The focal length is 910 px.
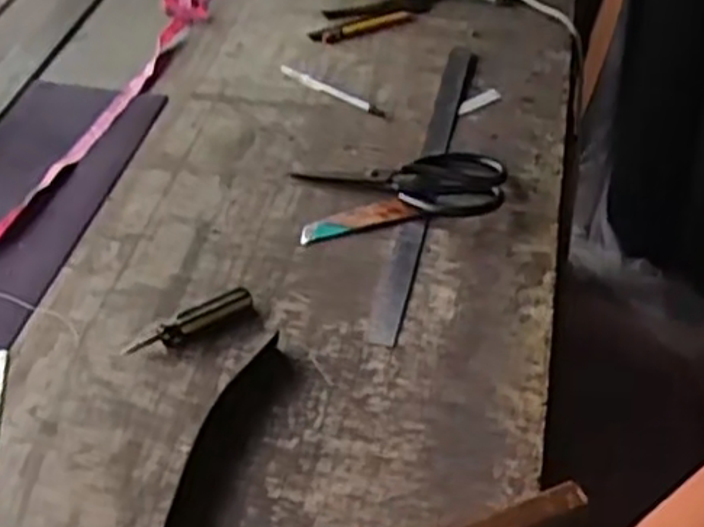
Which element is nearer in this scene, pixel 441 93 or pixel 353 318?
pixel 353 318

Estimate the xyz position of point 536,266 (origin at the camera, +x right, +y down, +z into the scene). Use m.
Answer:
(0.172, 0.003, 0.844)

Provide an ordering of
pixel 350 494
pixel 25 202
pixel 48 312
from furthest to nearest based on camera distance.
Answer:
pixel 25 202
pixel 48 312
pixel 350 494

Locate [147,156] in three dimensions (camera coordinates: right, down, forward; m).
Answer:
(-0.218, -0.114, 0.992)

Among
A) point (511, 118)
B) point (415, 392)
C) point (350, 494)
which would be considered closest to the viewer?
point (350, 494)

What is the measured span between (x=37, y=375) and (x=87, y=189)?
0.793 ft

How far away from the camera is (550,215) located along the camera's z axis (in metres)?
0.91

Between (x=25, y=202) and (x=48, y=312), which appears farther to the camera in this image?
(x=25, y=202)

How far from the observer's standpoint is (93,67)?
3.673 ft

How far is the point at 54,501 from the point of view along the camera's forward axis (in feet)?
2.22

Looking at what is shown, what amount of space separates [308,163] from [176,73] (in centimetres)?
25.6

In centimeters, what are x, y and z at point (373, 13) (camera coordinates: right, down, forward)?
(2.9, -32.1, 119.2)

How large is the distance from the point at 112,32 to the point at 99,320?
1.755 feet

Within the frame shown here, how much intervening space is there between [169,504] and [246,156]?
0.44m

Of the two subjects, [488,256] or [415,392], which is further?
[488,256]

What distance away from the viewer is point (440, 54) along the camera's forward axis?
44.26 inches

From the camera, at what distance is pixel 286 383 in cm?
74.7

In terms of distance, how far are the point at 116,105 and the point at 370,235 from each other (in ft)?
1.18

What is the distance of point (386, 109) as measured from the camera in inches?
40.96

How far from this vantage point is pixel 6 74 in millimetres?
1066

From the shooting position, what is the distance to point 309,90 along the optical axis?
1075mm

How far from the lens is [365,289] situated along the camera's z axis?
2.713ft

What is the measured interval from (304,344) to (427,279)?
0.14 m
